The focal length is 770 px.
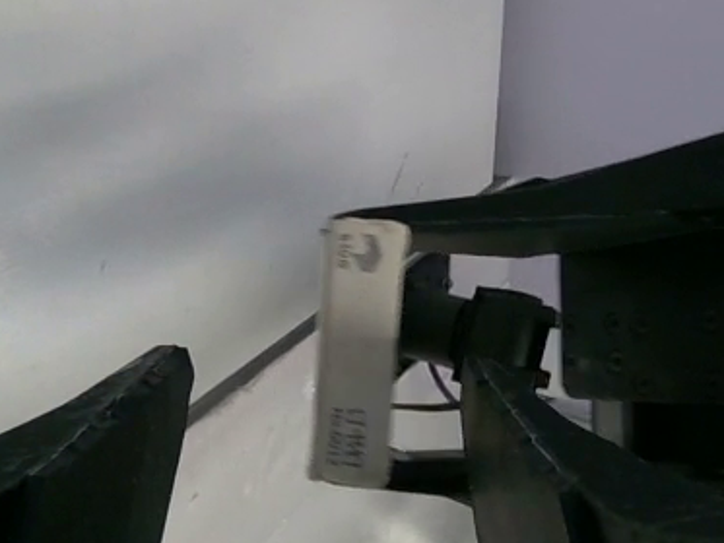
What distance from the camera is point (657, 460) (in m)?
0.186

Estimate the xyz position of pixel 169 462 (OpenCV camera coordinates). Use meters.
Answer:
(-0.035, 0.034, 0.136)

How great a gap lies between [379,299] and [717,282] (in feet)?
0.261

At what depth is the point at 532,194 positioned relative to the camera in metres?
0.162

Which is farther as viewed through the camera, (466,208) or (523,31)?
(523,31)

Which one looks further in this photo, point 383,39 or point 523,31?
point 523,31

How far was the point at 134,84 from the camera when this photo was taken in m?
0.367

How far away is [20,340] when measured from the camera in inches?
13.26

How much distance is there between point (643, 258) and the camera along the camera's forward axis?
191 millimetres

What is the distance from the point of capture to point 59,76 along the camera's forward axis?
0.327 meters

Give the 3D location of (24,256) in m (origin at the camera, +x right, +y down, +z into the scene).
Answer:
(-0.148, -0.006, 0.330)

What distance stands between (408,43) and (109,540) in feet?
1.820

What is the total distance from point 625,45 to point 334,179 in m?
0.394

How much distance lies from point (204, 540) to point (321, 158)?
0.267 meters

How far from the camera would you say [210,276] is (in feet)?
1.469

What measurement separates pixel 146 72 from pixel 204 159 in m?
0.064

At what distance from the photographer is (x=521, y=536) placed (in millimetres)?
95

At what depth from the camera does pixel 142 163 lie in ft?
1.250

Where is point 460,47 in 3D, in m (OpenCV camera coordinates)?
(0.090, -0.204, 0.696)

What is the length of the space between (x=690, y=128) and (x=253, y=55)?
0.514 metres

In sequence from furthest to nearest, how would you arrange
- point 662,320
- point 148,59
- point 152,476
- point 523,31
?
point 523,31
point 148,59
point 662,320
point 152,476

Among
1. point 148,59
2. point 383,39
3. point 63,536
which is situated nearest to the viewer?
point 63,536

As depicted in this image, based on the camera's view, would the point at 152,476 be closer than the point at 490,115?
Yes
